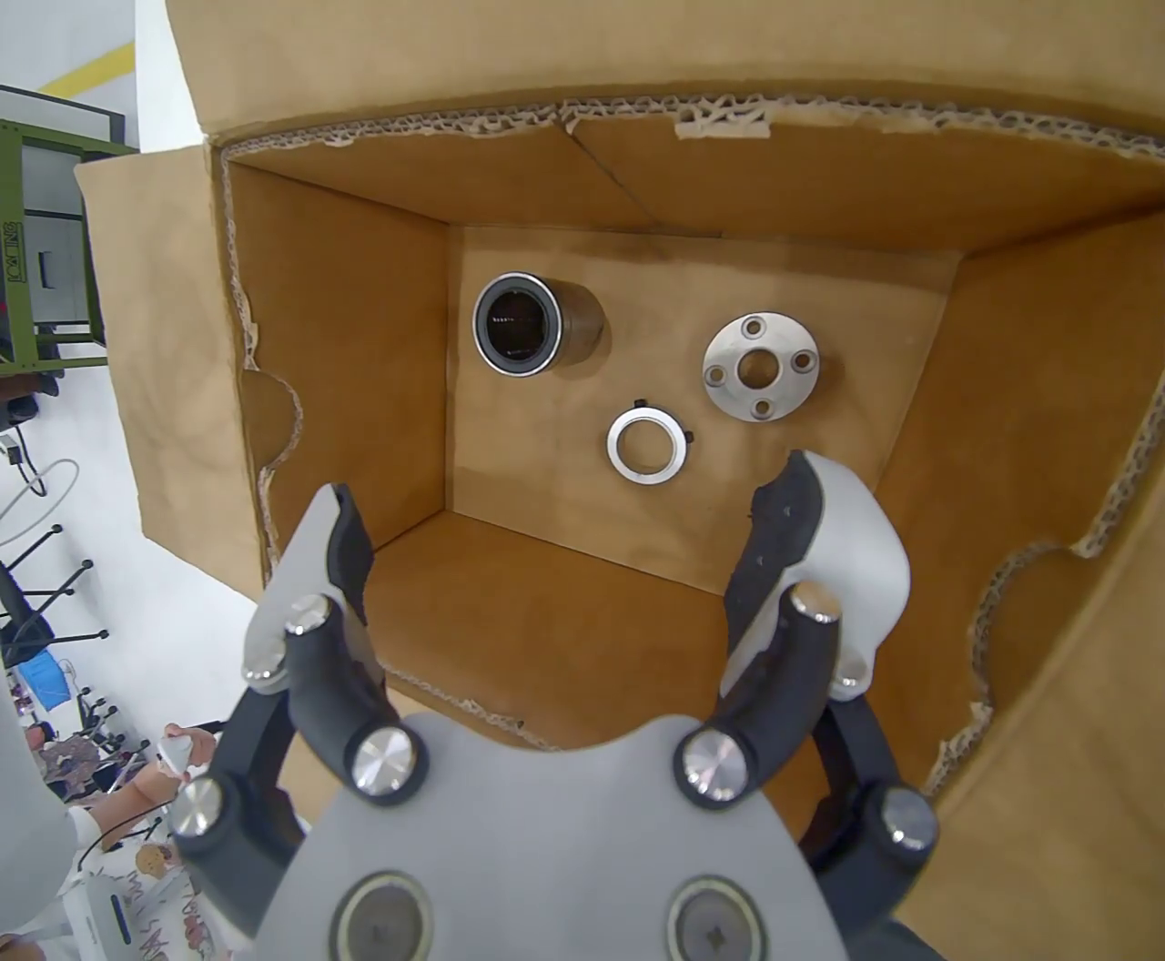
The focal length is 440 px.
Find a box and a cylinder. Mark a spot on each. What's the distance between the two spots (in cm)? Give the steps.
Box: at (948, 195), depth: about 11.8 cm
Cylinder: at (531, 325), depth: about 23.8 cm
Gap in the image plane: about 13.5 cm
Depth gap = 23.8 - 11.8 = 12.0 cm
Distance = sqrt(gap in the image plane^2 + depth gap^2) = sqrt(13.5^2 + 12.0^2) = 18.1 cm
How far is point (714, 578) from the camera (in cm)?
28.8
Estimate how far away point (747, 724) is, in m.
0.060
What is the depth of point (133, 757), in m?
2.593
